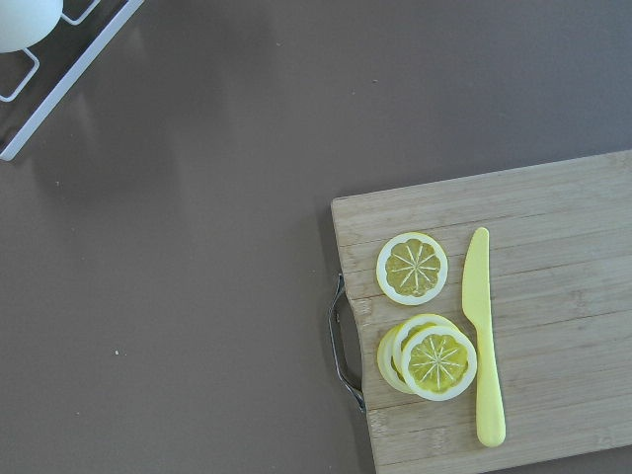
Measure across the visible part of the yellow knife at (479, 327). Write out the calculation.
True span ≈ 16.5 cm
Endpoints: (472, 237), (490, 446)
Span in the image = √((490 − 472)² + (446 − 237)²) = 210 px
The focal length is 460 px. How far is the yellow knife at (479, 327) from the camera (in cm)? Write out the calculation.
Depth = focal length × true span ÷ span in the image = 460 × 16.5 ÷ 210 = 36.1 cm
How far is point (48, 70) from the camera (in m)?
0.40
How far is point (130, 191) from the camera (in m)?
0.39
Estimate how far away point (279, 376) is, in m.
0.38
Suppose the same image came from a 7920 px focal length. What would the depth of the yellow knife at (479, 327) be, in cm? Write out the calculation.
Depth = focal length × true span ÷ span in the image = 7920 × 16.5 ÷ 210 = 622.3 cm
